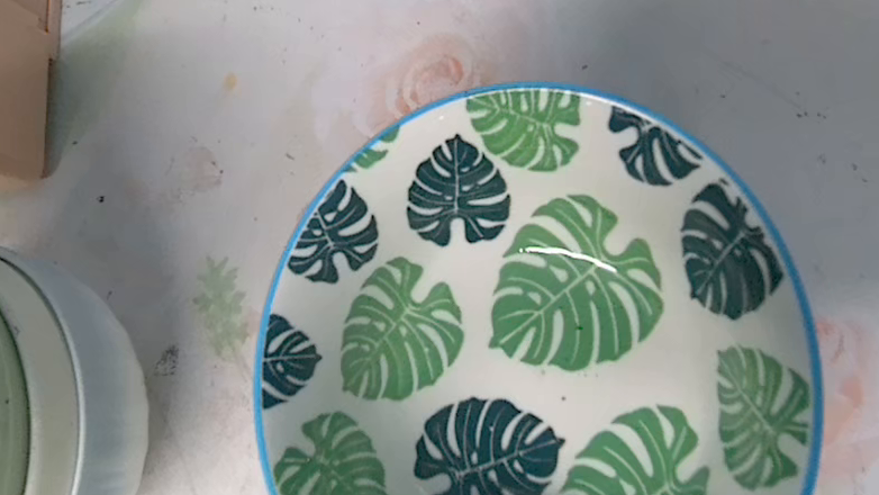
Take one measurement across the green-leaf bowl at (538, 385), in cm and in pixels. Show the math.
Physical size ≈ 12.2 cm
Opposite edges: (260, 444), (818, 357)
Apparent size = √((818 − 260)² + (444 − 357)²) = 565 px
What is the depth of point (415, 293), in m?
0.21
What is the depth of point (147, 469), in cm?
28.9
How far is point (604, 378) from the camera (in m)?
0.21
